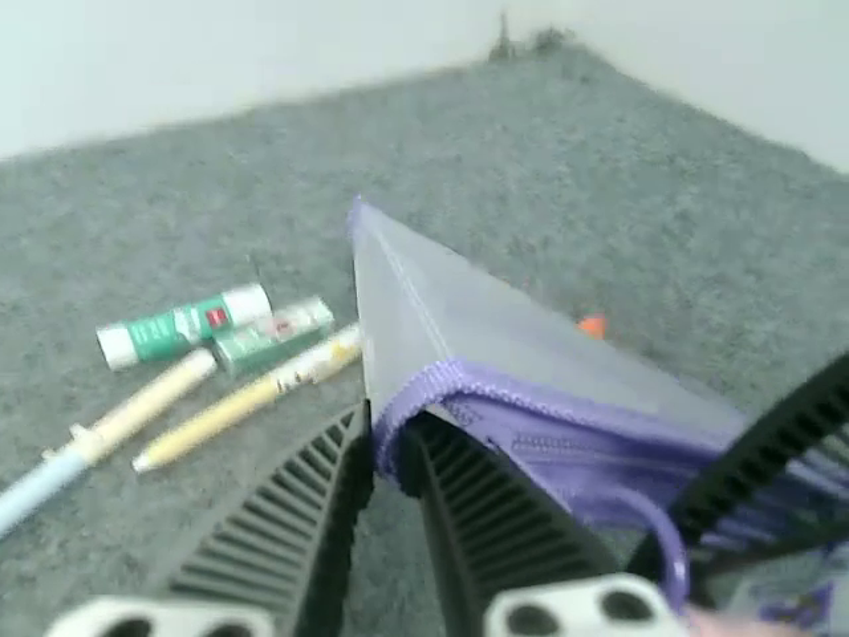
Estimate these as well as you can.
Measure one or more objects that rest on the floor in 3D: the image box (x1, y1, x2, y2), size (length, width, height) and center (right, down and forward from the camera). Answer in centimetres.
- green glue stick: [97, 284, 272, 370]; [8.0, 2.0, 1.7]; [-11.9, 0.6, 30.5] cm

